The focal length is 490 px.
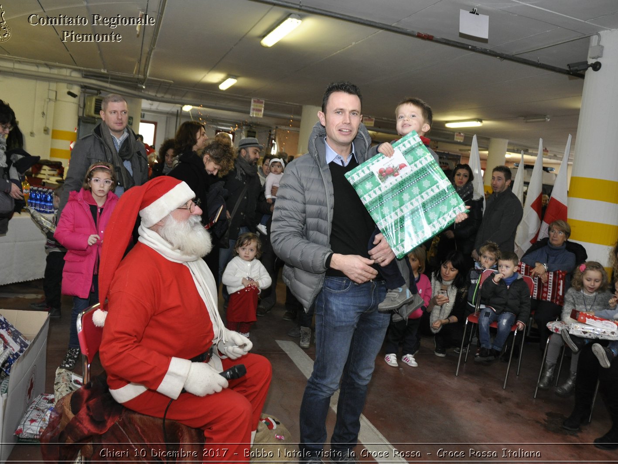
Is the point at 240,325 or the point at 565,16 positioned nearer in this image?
the point at 240,325

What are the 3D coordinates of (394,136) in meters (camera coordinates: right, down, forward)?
(3.36, -3.74, 19.25)

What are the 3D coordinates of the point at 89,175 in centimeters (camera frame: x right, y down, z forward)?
(-157, -41, 356)

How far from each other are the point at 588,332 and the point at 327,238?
8.01 ft

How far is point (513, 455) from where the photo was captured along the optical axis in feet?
10.4

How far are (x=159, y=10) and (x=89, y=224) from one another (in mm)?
4762

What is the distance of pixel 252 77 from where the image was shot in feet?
37.3

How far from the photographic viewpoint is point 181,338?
207 cm

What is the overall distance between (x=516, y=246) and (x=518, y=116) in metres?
6.87

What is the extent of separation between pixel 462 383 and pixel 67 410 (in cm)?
349

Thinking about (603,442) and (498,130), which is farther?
(498,130)

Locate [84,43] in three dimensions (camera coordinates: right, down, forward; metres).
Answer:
(-4.47, -3.76, 9.93)

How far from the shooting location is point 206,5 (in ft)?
22.0

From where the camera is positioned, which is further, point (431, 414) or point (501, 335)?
point (501, 335)

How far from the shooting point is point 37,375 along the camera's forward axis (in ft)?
9.65

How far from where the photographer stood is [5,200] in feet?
14.4

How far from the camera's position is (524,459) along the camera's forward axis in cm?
313

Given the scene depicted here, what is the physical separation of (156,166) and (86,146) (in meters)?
1.51

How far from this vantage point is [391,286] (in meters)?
2.45

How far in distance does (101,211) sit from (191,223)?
5.59ft

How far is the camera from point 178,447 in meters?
1.99

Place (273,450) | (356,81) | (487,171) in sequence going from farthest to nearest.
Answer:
(487,171) > (356,81) > (273,450)

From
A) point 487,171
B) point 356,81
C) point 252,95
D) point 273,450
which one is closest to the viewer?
point 273,450
